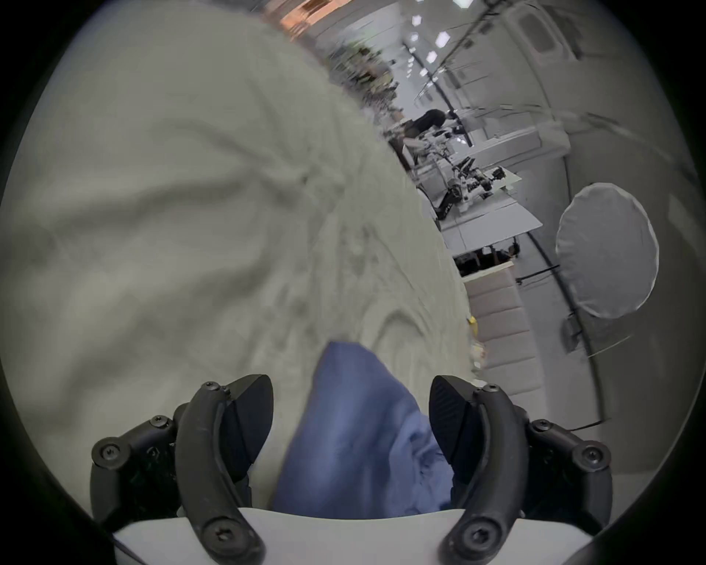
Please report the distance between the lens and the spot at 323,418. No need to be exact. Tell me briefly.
In camera coordinates, the spot at 323,418 has a depth of 12 cm.

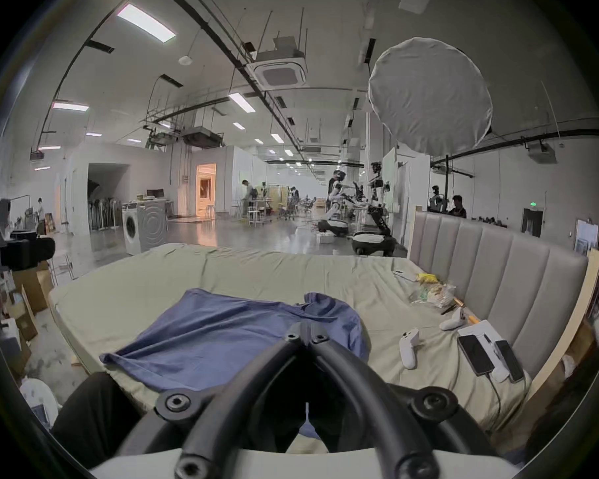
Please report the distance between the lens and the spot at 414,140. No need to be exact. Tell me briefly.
In camera coordinates, the spot at 414,140 has a depth of 105 cm.

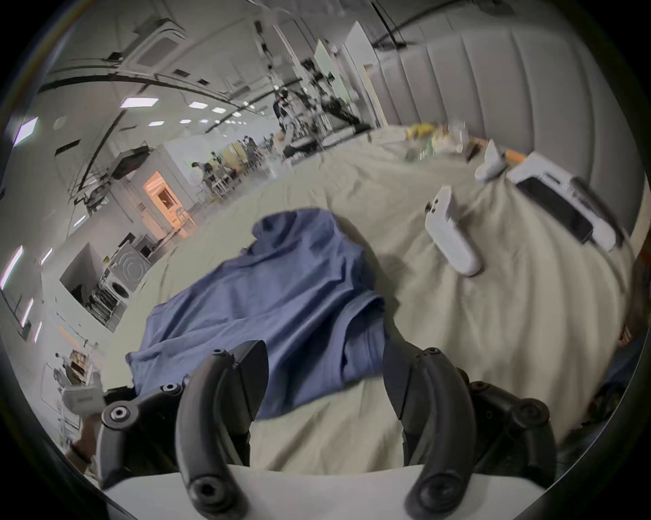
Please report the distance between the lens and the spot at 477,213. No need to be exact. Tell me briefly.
In camera coordinates, the spot at 477,213 has a depth of 22 cm.

